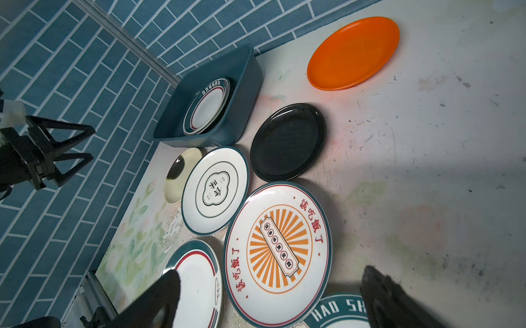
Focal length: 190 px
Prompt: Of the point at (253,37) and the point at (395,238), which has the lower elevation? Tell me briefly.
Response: The point at (395,238) is lower.

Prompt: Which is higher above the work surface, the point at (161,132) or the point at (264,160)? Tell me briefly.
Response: The point at (161,132) is higher.

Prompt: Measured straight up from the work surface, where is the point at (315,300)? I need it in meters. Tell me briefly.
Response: It's 0.025 metres up.

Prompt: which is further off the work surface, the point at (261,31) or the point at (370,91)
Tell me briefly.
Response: The point at (261,31) is higher.

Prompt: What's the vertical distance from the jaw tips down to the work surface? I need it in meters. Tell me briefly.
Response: The drop is 0.165 metres.

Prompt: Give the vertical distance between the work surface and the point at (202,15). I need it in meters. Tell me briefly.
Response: Its height is 0.147 metres.

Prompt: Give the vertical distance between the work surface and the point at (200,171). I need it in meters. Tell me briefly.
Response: It's 0.021 metres up.

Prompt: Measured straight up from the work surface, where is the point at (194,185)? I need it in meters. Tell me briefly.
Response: It's 0.018 metres up.

